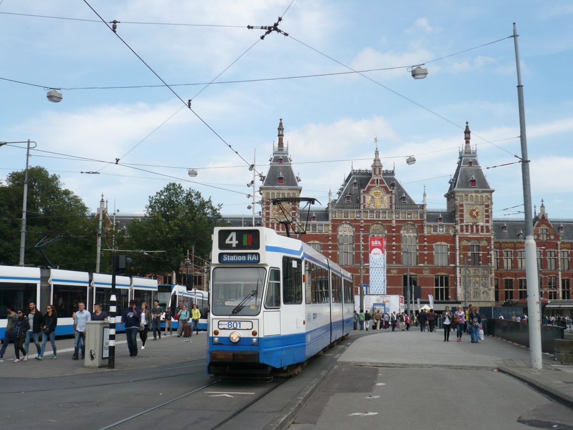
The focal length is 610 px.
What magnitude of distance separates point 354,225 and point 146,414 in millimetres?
66791

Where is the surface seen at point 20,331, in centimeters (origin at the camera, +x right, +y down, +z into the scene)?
(-688, 301, 1577)

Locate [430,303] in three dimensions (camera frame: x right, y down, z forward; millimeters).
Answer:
(13652, 8372, 57625)

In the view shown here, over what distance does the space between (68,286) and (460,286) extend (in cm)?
5846

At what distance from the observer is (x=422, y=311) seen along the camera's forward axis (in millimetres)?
42250

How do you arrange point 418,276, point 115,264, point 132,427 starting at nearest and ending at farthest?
point 132,427 < point 115,264 < point 418,276

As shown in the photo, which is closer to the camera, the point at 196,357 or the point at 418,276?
the point at 196,357

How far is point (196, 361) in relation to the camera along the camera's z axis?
1664 cm

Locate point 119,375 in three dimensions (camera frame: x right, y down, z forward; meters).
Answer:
(-3.71, 3.57, 13.57)

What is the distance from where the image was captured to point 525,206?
15.4 meters

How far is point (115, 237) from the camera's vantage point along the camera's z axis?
62.2 m

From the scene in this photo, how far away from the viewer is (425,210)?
247 ft

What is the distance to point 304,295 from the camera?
13.1 metres

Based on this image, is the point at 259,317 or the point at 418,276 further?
the point at 418,276

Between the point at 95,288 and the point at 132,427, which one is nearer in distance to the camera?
the point at 132,427

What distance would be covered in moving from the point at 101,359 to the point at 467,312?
2251cm

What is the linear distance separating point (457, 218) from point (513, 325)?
170 ft

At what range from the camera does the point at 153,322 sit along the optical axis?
88.8 ft

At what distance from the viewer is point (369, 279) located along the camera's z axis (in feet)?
232

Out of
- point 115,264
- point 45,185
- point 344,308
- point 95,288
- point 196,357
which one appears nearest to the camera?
point 115,264

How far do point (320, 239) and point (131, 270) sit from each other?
23494 millimetres

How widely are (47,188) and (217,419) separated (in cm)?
4607

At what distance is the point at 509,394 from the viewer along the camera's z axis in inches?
437
